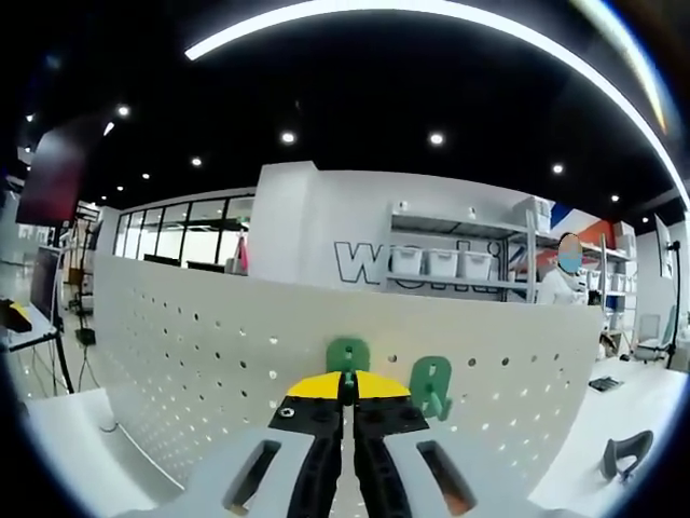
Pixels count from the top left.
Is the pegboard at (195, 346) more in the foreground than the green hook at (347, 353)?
No
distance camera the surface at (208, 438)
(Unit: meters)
Roughly 0.145 m.
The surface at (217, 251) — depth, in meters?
Its depth is about 3.409 m.
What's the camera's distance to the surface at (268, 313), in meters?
The surface at (268, 313) sits about 0.143 m away.
